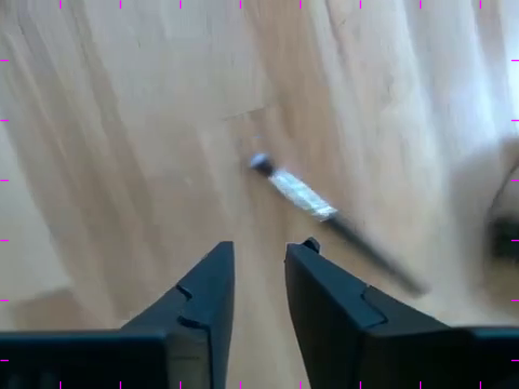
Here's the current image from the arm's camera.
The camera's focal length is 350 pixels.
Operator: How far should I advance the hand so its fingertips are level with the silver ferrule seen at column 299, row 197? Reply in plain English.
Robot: About 8.8 centimetres, forward only.
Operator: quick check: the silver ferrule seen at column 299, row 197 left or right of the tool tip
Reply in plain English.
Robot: I'm going with right.
